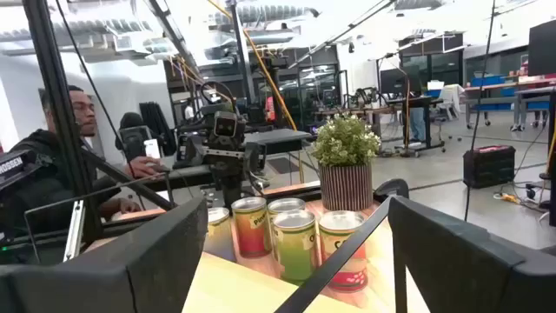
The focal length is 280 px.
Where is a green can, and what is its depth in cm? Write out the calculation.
Pixel: (294, 230)
Endpoints: (275, 248), (316, 246)
Size in pixels = √((316 - 275)² + (248 - 246)²) = 41 px
True size ≈ 6.4 cm
Depth = focal length × true size / size in pixels = 280 × 6.4 / 41 = 43.7 cm
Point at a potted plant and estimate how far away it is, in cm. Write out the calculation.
Pixel: (346, 144)
Endpoints: (317, 159), (370, 166)
Size in pixels = √((370 - 317)² + (166 - 159)²) = 53 px
True size ≈ 13.0 cm
Depth = focal length × true size / size in pixels = 280 × 13.0 / 53 = 68.7 cm
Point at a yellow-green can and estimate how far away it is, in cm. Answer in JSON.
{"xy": [284, 204], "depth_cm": 50.4}
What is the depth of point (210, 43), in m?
4.82
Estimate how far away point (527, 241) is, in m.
1.98
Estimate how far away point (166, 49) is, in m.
4.78
